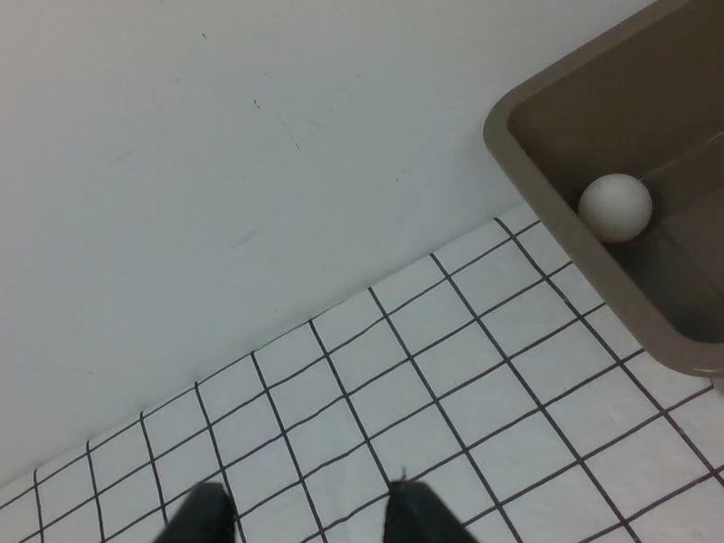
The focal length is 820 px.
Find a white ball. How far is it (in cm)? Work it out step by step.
Position in the image: (617, 198)
Edge pixels: (592, 183), (641, 231)
Size in pixels = sqrt((641 - 592)**2 + (231 - 183)**2) = 69 px
Real size ~ 4.0 cm
Depth = focal length * real size / size in pixels = 820 * 4.0 / 69 = 47.5 cm
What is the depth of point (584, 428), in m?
0.438
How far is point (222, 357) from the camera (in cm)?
59.3
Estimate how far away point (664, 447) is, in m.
0.413
